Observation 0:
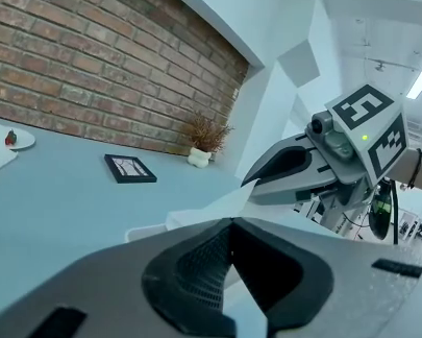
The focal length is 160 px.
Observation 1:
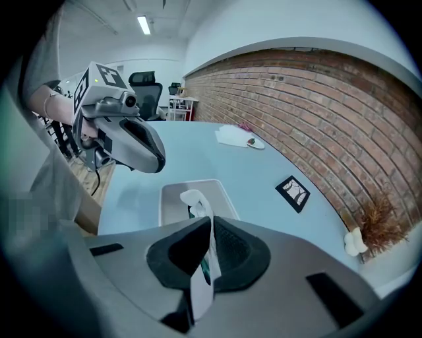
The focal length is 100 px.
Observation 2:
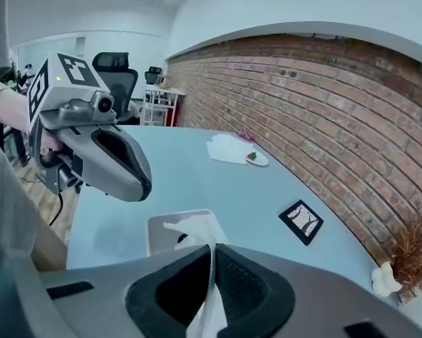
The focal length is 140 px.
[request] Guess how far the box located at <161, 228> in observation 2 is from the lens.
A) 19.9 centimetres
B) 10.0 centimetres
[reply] A) 19.9 centimetres
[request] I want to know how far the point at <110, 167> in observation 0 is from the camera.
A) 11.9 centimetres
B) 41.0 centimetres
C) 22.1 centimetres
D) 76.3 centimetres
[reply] B) 41.0 centimetres
